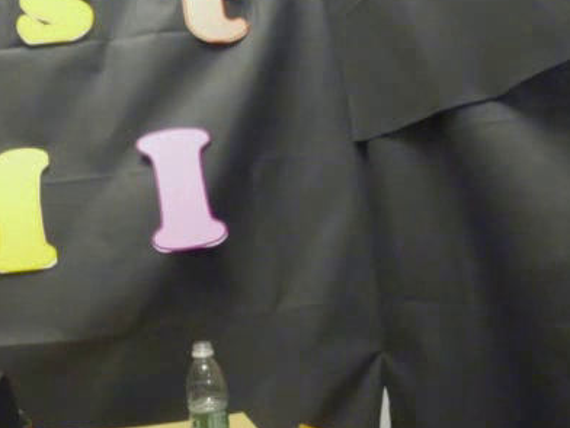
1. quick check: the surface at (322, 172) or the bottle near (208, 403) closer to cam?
the bottle near (208, 403)
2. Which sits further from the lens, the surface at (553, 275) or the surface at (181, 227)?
the surface at (181, 227)
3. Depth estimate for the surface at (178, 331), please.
95.2 cm
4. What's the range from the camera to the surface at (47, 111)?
93.6 cm
